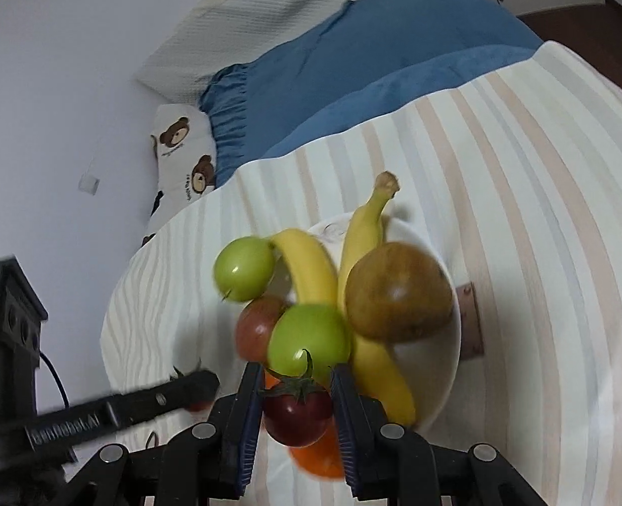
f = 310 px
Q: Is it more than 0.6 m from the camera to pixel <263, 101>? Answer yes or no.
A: yes
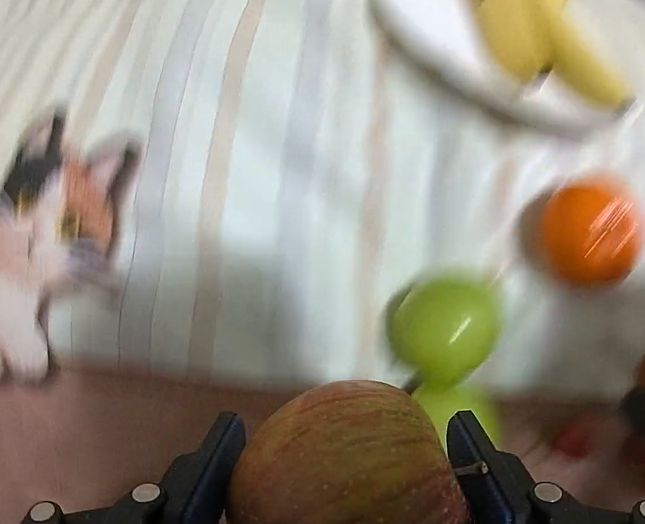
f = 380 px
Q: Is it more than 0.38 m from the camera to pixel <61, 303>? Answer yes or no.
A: no
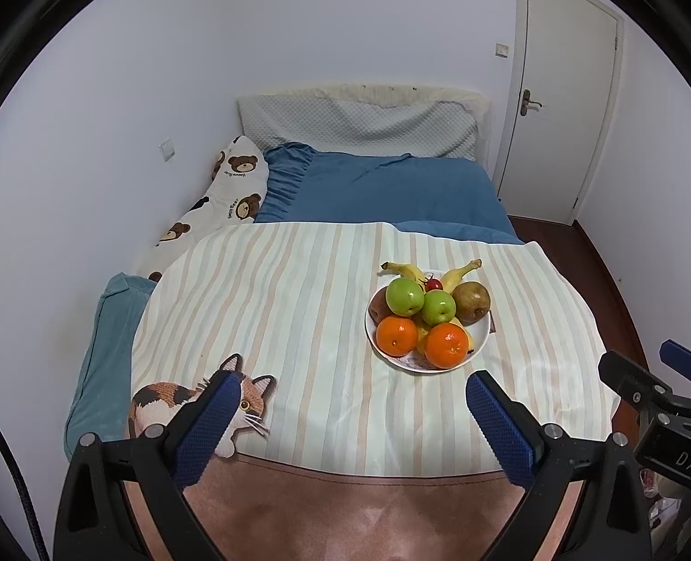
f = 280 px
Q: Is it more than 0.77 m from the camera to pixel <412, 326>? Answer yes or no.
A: no
